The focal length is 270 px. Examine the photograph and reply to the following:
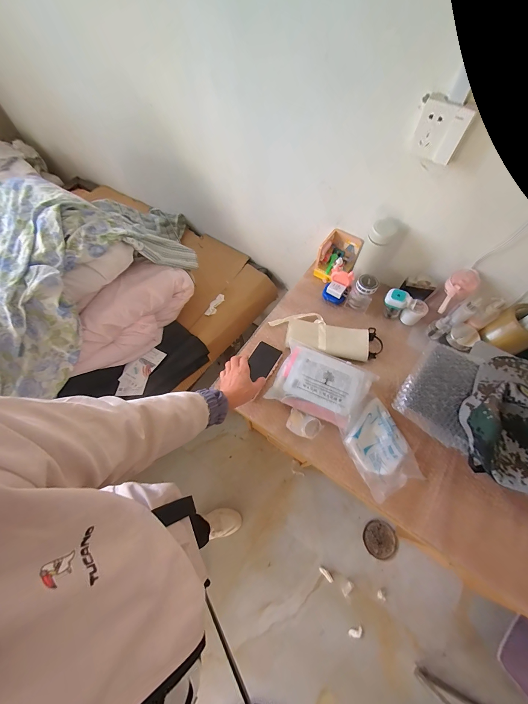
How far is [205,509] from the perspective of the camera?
125.8cm

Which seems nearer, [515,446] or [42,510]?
[42,510]

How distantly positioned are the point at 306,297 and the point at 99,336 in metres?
0.669

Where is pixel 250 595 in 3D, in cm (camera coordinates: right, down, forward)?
(-5.7, 102.0, 111.8)

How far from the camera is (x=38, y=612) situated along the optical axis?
16.3 centimetres

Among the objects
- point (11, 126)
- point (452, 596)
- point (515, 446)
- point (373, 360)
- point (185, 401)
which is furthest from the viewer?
point (11, 126)

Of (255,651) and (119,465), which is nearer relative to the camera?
(119,465)

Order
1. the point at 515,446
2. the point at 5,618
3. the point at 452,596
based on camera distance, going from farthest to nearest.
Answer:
the point at 452,596, the point at 515,446, the point at 5,618

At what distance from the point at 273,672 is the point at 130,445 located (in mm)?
1344

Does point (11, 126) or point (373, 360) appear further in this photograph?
point (11, 126)

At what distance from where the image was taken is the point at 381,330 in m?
0.798

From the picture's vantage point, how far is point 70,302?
729mm

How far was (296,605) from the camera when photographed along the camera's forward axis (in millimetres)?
1117

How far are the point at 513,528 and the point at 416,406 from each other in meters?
0.323

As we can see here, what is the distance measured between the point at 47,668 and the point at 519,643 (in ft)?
4.975

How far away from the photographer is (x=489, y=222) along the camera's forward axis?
0.618 meters

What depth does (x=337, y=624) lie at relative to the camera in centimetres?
109.6

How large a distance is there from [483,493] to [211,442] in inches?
43.54

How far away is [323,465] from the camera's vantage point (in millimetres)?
654

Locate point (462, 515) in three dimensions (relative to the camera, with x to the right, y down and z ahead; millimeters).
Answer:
(441, 363, 593)

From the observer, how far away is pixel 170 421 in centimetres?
43.1

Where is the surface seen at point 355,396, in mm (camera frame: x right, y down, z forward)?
(224, 110, 656)

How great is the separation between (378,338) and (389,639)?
4.072 ft
